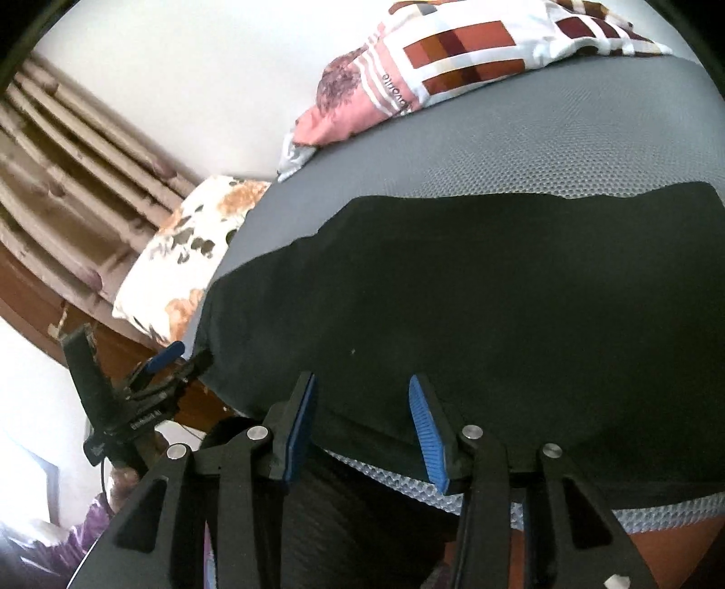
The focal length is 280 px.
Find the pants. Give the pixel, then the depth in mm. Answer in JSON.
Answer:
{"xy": [498, 295], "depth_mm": 138}

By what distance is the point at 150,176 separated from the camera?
31.64 inches

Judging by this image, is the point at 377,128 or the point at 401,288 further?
the point at 377,128

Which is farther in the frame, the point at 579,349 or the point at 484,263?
the point at 484,263

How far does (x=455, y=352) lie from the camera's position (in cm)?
14.0

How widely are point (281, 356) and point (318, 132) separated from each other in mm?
496

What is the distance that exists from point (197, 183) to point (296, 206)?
877 mm

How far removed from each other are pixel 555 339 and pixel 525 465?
70 millimetres

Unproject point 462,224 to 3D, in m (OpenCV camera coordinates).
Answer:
(0.072, -0.058, 0.181)

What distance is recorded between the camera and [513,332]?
0.124m

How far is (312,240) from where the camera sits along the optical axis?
0.292 metres

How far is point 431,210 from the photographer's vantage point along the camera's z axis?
0.209m

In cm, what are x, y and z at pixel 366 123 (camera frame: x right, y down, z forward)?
(1.2, -34.0, 43.4)

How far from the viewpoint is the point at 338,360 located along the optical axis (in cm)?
19.4

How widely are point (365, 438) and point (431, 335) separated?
72 mm

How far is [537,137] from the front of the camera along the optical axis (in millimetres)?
189

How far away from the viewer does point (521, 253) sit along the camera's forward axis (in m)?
0.140

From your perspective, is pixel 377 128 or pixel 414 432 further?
pixel 377 128

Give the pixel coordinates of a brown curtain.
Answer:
[68,172]
